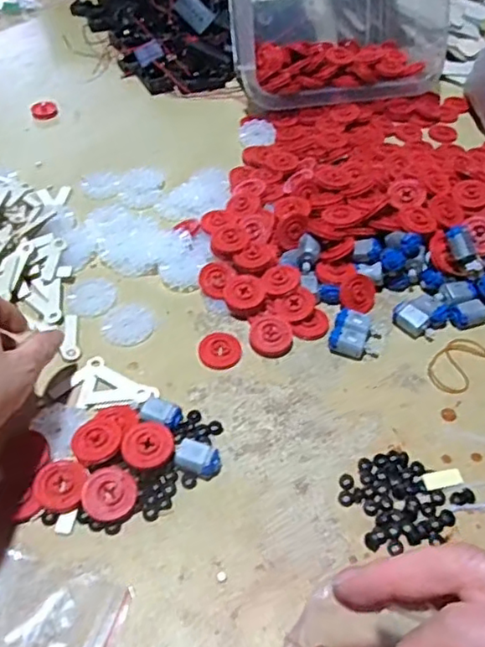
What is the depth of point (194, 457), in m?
0.390
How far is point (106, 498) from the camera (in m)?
0.374
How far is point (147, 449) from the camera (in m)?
0.396
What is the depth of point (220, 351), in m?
0.460
